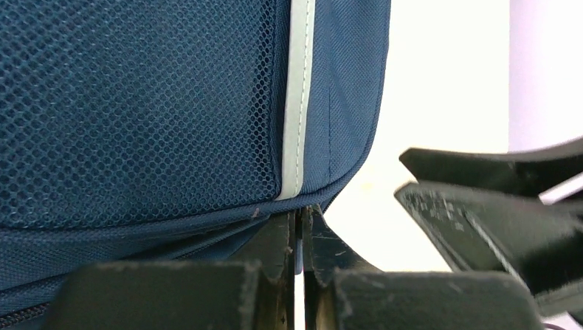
**Question:** From the spot at <498, 270>, how far is the bag @ <128, 99>?
A: 9.1 cm
B: 18.3 cm
C: 2.3 cm
D: 4.5 cm
**Answer:** B

**Question:** Say the depth of the bag @ <128, 99>.
A: 8.9 cm
B: 6.2 cm
**Answer:** A

**Question:** The spot at <81, 193> and the spot at <502, 248>: distance?
A: 18.0 cm
B: 31.4 cm
**Answer:** A

**Question:** Looking from the camera, how much further away is the spot at <571, 310> than the spot at <66, 18>?
A: 6.9 cm
B: 5.0 cm
**Answer:** A

**Question:** What's farther from the viewpoint: the spot at <498, 270> or the spot at <274, 190>?
A: the spot at <498, 270>
B: the spot at <274, 190>
**Answer:** A

